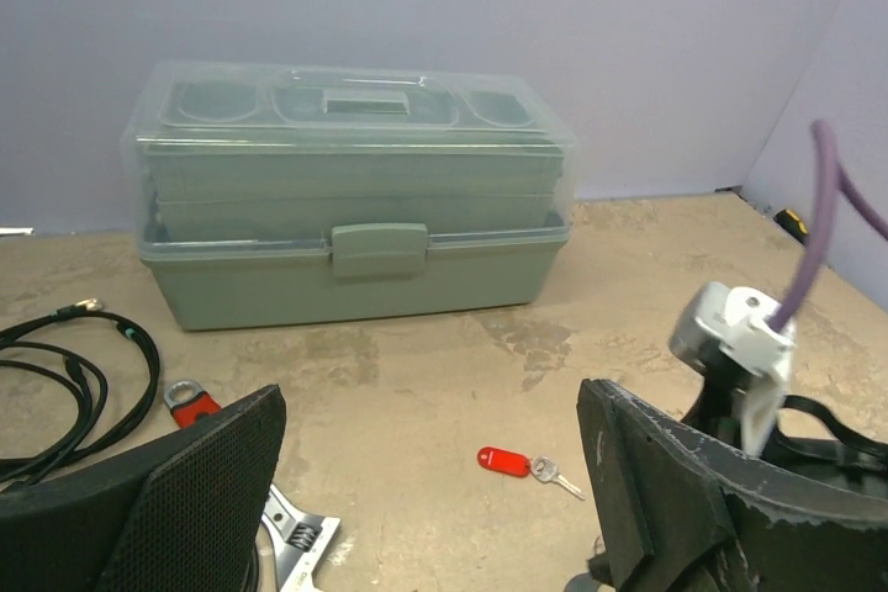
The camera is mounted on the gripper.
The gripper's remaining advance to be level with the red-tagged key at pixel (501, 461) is 0.131m.
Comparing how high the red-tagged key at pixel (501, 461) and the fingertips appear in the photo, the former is lower.
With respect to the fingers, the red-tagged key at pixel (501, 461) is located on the right.
